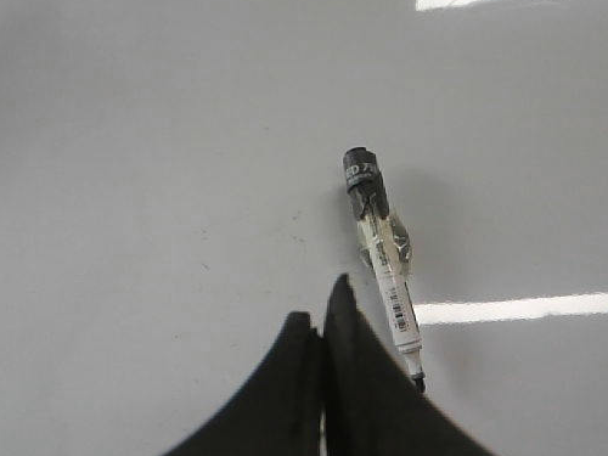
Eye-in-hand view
The surface at <56, 417> lies at roughly 35.2 cm from the camera.
Looking through the camera, the surface at <228, 387> is about 34.4 cm away.
Looking at the surface at <123, 411> and the surface at <228, 445>, the camera sits closer to the surface at <228, 445>.
The camera is separated from the surface at <176, 333> by 35.4 cm.
Relative to the camera, the surface at <432, 99> sits at a depth of 36.5 cm.
The direct distance between the surface at <56, 417> and the surface at <228, 387> works out to 10.0 cm.
Straight-line distance, the surface at <404, 11> to the surface at <228, 445>: 35.6 cm.
The z-distance from the camera to the surface at <404, 11> is 37.9 cm.
